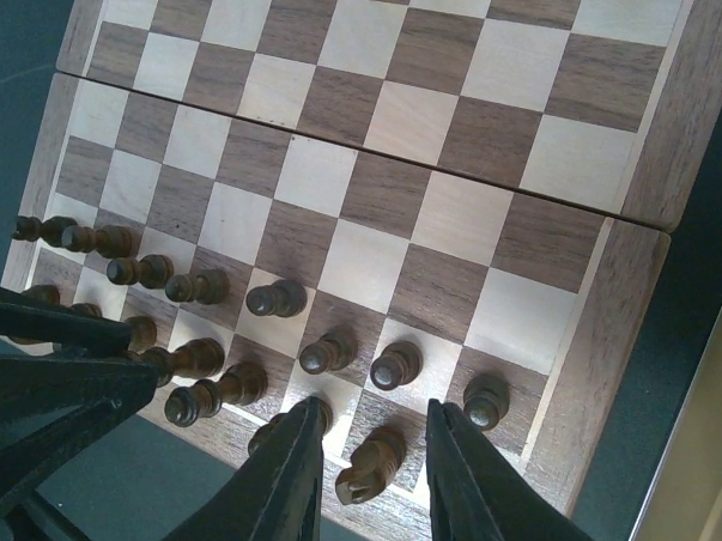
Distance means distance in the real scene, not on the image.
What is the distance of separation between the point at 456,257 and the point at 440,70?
0.233 feet

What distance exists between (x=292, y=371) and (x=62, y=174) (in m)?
0.158

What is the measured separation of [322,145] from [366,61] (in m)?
0.037

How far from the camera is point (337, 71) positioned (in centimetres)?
18.8

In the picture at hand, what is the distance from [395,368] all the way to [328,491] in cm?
7.0

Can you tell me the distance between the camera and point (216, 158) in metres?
0.205

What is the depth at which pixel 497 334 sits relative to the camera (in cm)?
16.6

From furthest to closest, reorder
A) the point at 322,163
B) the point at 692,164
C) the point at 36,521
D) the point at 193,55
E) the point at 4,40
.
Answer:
the point at 4,40 → the point at 36,521 → the point at 193,55 → the point at 322,163 → the point at 692,164

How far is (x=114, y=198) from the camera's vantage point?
223 mm

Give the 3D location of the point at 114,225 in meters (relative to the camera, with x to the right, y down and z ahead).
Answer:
(-0.118, -0.022, 0.223)

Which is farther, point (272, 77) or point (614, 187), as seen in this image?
point (272, 77)

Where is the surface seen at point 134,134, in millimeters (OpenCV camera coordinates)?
(-107, -64, 220)

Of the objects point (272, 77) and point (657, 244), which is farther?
point (272, 77)

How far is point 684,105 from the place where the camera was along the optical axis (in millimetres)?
149

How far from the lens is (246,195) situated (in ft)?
0.655

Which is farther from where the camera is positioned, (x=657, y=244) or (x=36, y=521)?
(x=36, y=521)

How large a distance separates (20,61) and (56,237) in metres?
0.139

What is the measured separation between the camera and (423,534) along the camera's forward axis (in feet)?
0.570

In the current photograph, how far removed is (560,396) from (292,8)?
0.607 feet

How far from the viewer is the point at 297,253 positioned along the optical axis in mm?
192

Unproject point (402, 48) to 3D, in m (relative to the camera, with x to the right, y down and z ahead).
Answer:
(0.016, -0.086, 0.180)

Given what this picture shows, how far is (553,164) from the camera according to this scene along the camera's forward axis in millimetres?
161

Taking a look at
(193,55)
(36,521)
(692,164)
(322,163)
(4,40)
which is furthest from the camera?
(4,40)
